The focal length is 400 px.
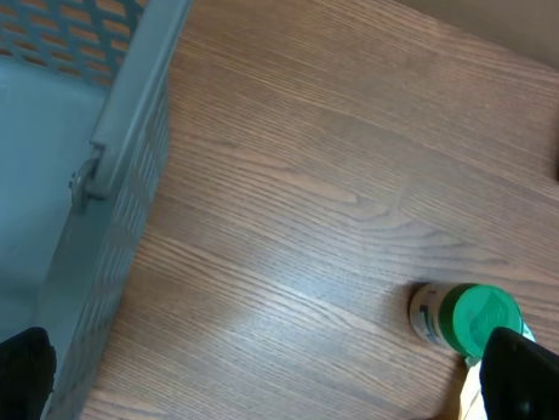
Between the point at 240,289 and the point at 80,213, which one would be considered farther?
the point at 240,289

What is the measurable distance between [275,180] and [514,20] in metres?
0.340

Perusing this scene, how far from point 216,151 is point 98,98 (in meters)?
0.138

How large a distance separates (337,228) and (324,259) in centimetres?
3.7

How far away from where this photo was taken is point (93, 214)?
0.146m

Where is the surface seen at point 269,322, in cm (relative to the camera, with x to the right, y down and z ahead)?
(-1.1, 11.8, 41.3)

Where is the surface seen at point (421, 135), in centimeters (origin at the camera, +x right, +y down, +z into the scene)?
(16.5, -8.7, 47.5)

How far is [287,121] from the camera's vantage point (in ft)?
1.490

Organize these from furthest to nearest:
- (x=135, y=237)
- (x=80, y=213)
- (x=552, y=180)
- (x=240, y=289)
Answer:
(x=552, y=180)
(x=240, y=289)
(x=135, y=237)
(x=80, y=213)

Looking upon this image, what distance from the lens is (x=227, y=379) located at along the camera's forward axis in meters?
0.397

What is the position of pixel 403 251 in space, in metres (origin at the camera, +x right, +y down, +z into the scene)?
(0.135, 0.046, 0.447)

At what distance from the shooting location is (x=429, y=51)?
0.497 m

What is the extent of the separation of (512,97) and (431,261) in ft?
0.761

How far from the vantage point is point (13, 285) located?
14.51 inches

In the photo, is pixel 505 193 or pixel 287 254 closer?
pixel 287 254

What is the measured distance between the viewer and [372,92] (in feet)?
1.562

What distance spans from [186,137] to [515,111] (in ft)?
1.304

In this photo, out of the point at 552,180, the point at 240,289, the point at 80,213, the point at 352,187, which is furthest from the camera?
the point at 552,180

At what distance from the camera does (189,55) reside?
45.1 cm

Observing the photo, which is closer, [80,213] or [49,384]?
[49,384]

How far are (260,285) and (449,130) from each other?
288mm

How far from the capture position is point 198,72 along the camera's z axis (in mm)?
449

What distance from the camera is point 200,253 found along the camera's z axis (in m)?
0.414
